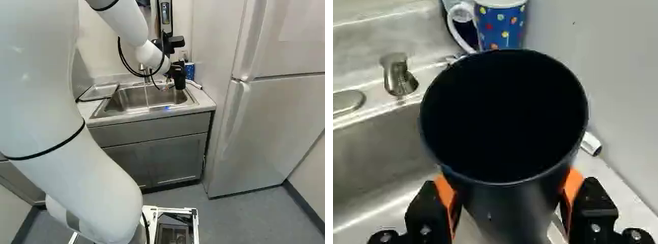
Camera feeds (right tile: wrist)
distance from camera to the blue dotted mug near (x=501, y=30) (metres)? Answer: 0.367 m.
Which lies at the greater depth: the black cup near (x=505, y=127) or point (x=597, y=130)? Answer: Point (x=597, y=130).
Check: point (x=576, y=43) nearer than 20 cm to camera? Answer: No.
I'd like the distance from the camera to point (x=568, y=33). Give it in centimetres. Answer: 32.5 cm.
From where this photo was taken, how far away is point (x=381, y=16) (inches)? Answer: 16.8 in.
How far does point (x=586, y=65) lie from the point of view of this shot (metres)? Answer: 0.313 m.
